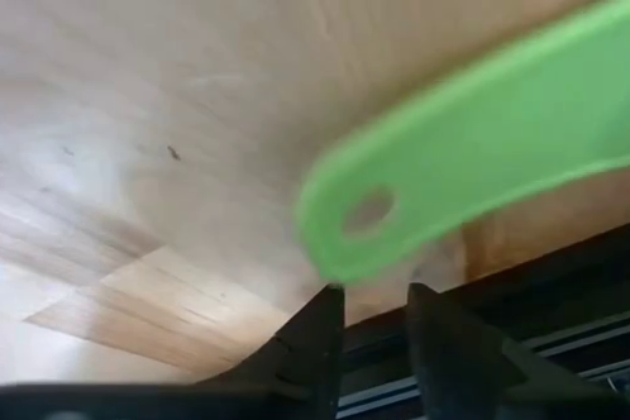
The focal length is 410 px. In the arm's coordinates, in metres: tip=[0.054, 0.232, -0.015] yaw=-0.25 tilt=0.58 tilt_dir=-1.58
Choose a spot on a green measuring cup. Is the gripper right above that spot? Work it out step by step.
Green measuring cup: pixel (611, 94)
Where the gripper would land: (378, 293)
Gap right in the image: about 0.032 m
Gap up in the image: about 0.060 m
Image right, in the arm's axes = (cos(yaw), sin(yaw)) = (cos(-0.25), sin(-0.25)) = (0.969, -0.247)
Image up, in the arm's axes = (-sin(yaw), cos(yaw)) = (0.247, 0.969)
Move = gap right * image right + gap up * image up = 0.032 * (0.969, -0.247) + 0.060 * (0.247, 0.969) = (0.046, 0.050) m
New position = tip + move = (0.054, 0.232) + (0.046, 0.050) = (0.100, 0.282) m
Distance to move = sqrt(0.046^2 + 0.050^2) = 0.068 m
Lined up (within 0.02 m)? 0.068 >= 0.02, so no
